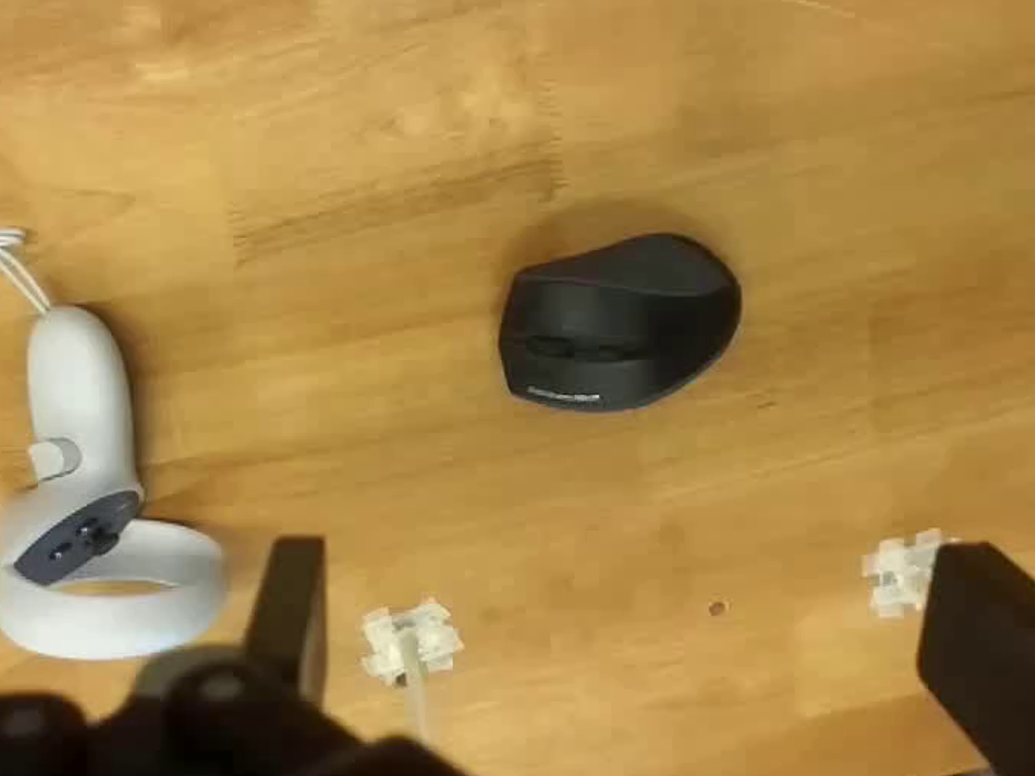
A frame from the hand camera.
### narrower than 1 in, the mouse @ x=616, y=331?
no

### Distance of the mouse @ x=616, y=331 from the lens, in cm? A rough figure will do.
44 cm

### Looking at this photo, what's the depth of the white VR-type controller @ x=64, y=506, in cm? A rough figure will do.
44 cm

